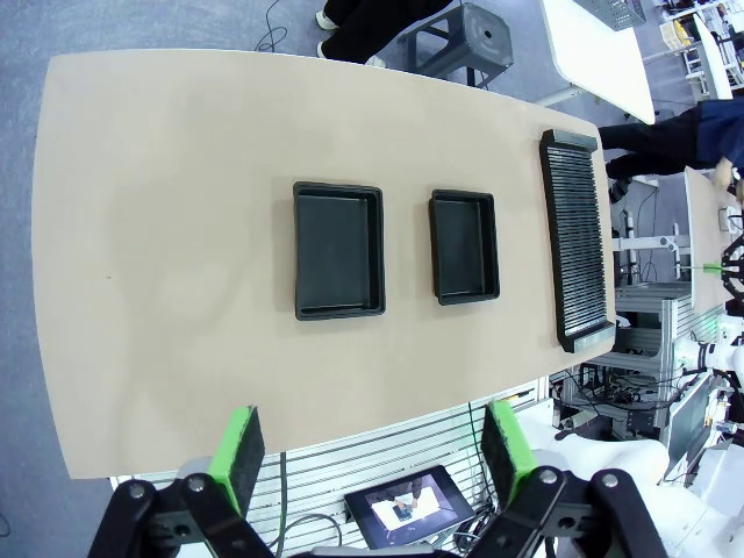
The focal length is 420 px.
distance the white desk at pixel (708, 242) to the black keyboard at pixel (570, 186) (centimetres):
116.1
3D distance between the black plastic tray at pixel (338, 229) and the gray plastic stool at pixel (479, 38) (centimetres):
123.3
